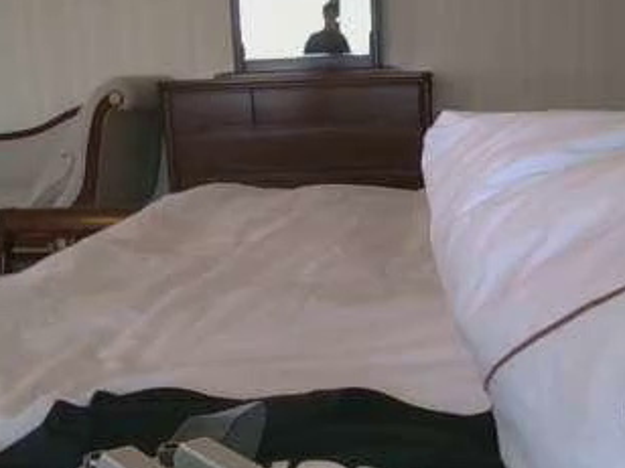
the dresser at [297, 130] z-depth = 3.4 m
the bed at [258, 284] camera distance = 1.1 m
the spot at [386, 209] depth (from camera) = 1.5 m
